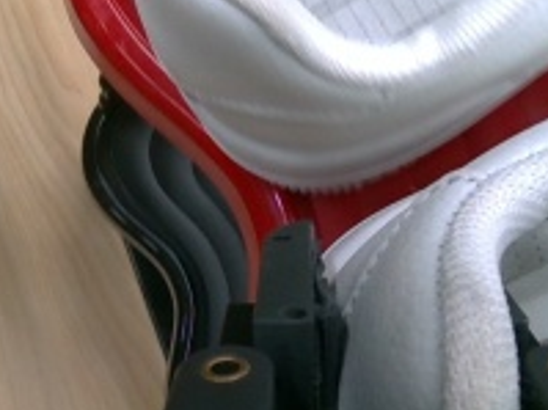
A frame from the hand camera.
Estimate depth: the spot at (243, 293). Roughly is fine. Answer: 15 inches
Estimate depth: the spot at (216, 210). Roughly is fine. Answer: 16 inches
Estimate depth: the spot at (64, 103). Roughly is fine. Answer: 20 inches
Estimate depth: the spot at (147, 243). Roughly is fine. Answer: 15 inches
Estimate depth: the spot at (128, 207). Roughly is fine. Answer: 15 inches
